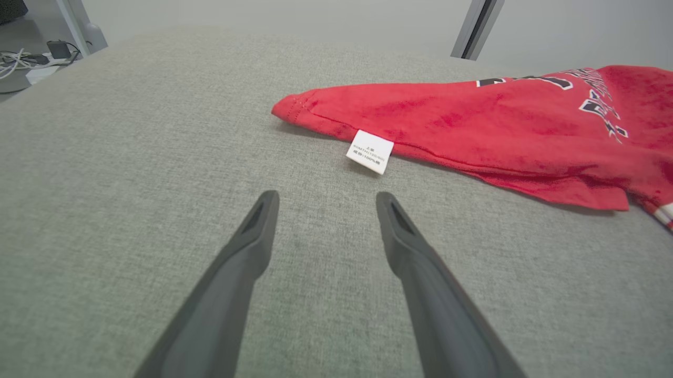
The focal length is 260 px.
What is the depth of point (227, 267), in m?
0.070
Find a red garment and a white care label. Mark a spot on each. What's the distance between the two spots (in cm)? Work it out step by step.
Red garment: at (559, 135), depth ~ 18.7 cm
White care label: at (370, 148), depth ~ 17.1 cm
Offset across the image ~ 14.3 cm
Depth offset = 18.7 - 17.1 = 1.6 cm
Distance = sqrt(offset across the image**2 + depth offset**2) = sqrt(14.3**2 + 1.6**2) = 14.4 cm
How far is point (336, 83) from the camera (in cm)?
25.3
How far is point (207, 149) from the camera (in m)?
0.172
